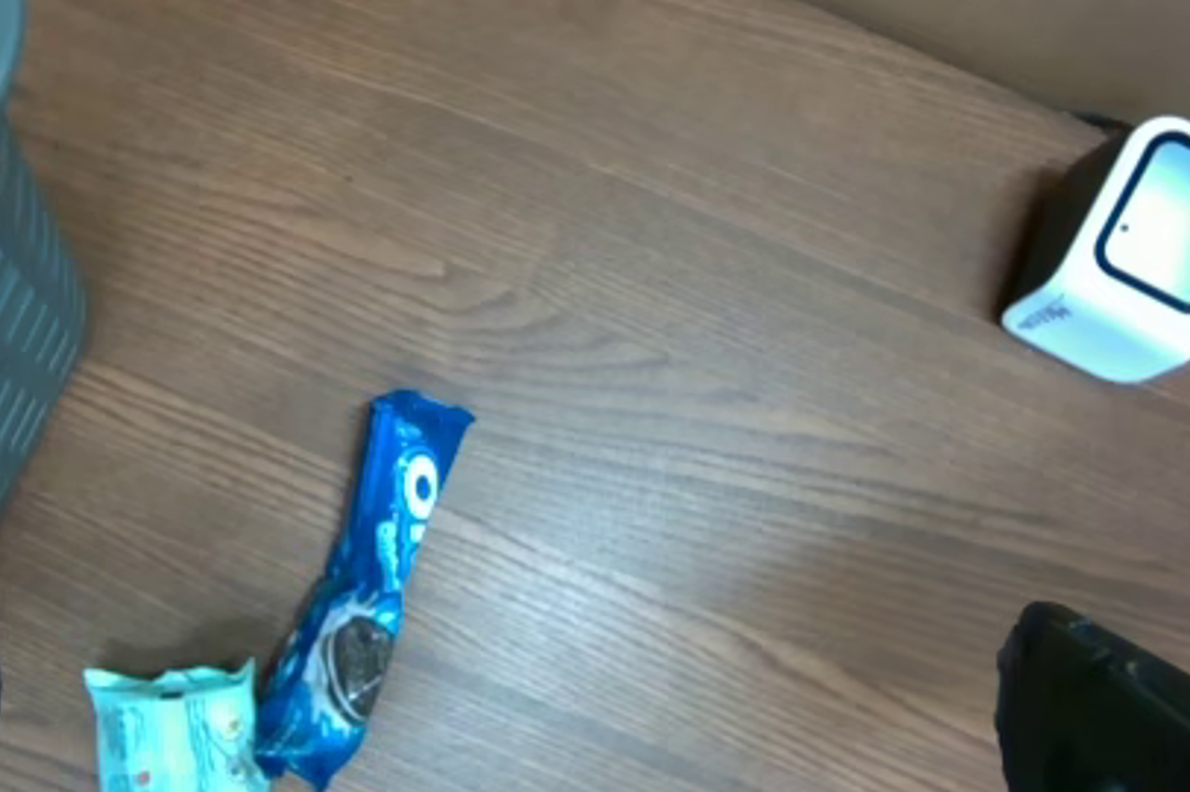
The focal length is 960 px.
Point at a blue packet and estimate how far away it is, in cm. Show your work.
Location: (326, 679)
Edge pixels: (294, 769), (424, 398)
Size in pixels = √((424 − 294)² + (769 − 398)²) = 393 px
Real size ≈ 17.8 cm
Depth = focal length × real size / size in pixels = 960 × 17.8 / 393 = 43.5 cm
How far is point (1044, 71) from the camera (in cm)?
58.9
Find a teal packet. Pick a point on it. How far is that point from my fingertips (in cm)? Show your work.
Where the fingertips would meet: at (478, 658), depth ≈ 9.5 cm
Teal packet: at (183, 781), depth ≈ 40.8 cm
Forward = object depth − fingertip depth = 40.8 − 9.5 = 31.3 cm
Right of the fingertips ≈ -13.1 cm
Down from the fingertips ≈ 16.5 cm
Distance = √(forward² + right² + down²) = √(31.3² + (-13.1)² + 16.5²) = 37.7 cm
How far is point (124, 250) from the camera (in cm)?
50.0
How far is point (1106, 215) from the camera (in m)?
0.505
